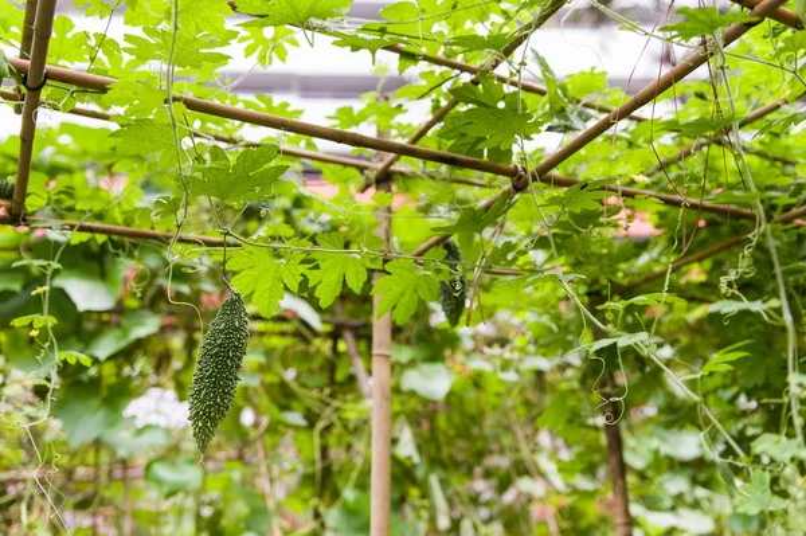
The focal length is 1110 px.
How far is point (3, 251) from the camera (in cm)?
243.6
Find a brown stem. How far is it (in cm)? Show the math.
Location: (353, 355)
Endpoints: (337, 300), (368, 398)
Apparent span = sqrt((368 - 337)**2 + (398 - 300)**2) = 103 px
Real span ~ 24.5 cm
Distance = focal length * real span / apparent span = 1110 * 24.5 / 103 = 264.0 cm
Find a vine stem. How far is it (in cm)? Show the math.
Location: (777, 268)
Endpoints: (720, 47), (803, 439)
Apparent span = sqrt((803 - 720)**2 + (439 - 47)**2) = 401 px
Real span ~ 53.6 cm
Distance = focal length * real span / apparent span = 1110 * 53.6 / 401 = 148.4 cm
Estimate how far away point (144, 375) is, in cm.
265.9
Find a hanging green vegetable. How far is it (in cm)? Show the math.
Location: (218, 368)
Endpoints: (199, 449), (237, 290)
Apparent span = sqrt((237 - 199)**2 + (449 - 290)**2) = 163 px
Real span ~ 19.6 cm
Distance = focal length * real span / apparent span = 1110 * 19.6 / 163 = 133.5 cm
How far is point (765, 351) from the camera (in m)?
2.07
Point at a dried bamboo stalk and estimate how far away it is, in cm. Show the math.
Location: (503, 79)
Endpoints: (384, 47), (648, 120)
Apparent span = sqrt((648 - 384)**2 + (120 - 47)**2) = 274 px
Real span ~ 44.6 cm
Distance = focal length * real span / apparent span = 1110 * 44.6 / 274 = 180.7 cm
